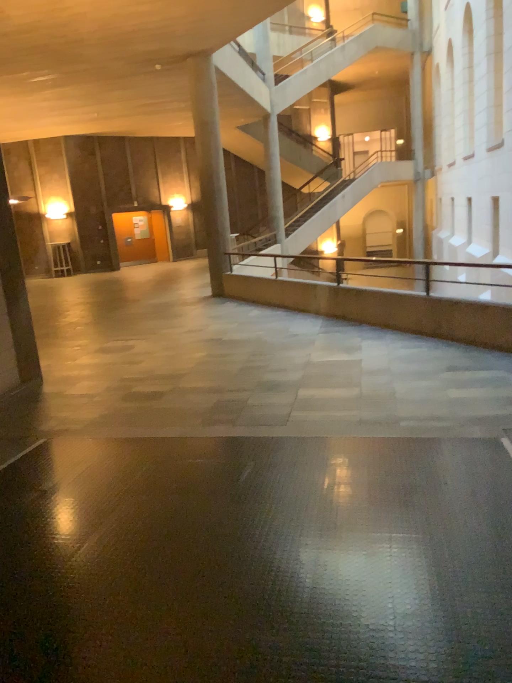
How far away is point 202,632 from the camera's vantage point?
7.26 ft

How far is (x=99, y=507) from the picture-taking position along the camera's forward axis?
11.0ft

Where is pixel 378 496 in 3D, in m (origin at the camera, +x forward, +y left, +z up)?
(3.25, -0.72, -0.94)

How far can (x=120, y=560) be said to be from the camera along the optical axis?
9.04 feet

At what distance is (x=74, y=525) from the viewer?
3135 mm

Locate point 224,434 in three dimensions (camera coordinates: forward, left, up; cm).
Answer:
(452, 25, -81)

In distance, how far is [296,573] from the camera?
2541mm

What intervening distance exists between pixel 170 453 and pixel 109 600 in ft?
5.61

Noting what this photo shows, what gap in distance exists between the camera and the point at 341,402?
4.95 meters

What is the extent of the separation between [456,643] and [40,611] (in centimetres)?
171

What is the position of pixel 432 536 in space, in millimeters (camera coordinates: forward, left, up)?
(2785, -881, -1005)

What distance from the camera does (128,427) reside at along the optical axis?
4805 mm

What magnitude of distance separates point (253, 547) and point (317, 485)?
0.77m

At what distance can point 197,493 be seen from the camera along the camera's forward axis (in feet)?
11.3

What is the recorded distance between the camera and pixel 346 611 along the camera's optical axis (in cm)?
226

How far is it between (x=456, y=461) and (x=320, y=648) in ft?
6.37
